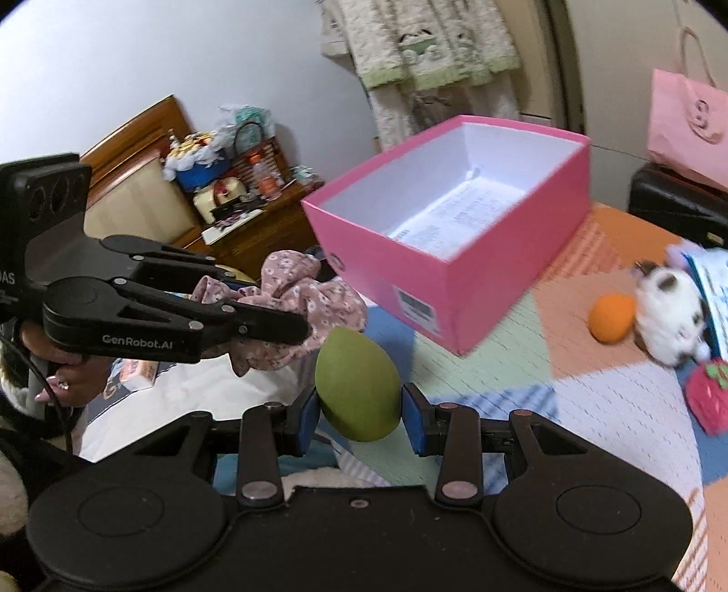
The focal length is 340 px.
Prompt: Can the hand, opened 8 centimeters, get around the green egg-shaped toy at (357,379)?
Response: Yes

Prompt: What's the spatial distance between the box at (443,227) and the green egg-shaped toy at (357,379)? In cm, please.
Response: 34.1 centimeters

